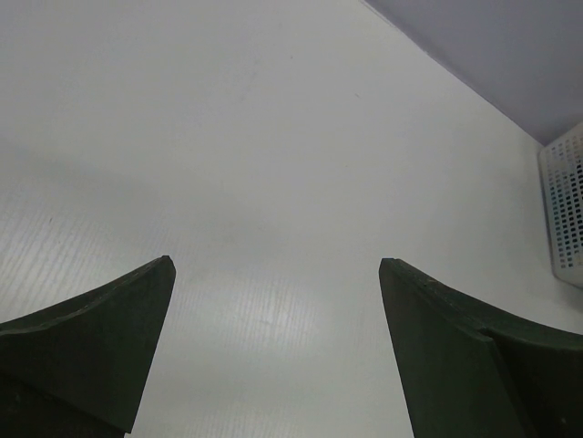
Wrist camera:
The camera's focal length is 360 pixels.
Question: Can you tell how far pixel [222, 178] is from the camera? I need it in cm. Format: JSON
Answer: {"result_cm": 35.6}

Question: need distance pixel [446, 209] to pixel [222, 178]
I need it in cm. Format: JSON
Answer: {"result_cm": 35.0}

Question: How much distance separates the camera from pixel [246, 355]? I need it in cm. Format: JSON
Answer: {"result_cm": 32.5}

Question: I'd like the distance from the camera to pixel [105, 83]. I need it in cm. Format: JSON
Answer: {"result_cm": 31.9}

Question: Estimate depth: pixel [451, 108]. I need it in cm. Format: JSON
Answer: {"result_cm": 61.3}

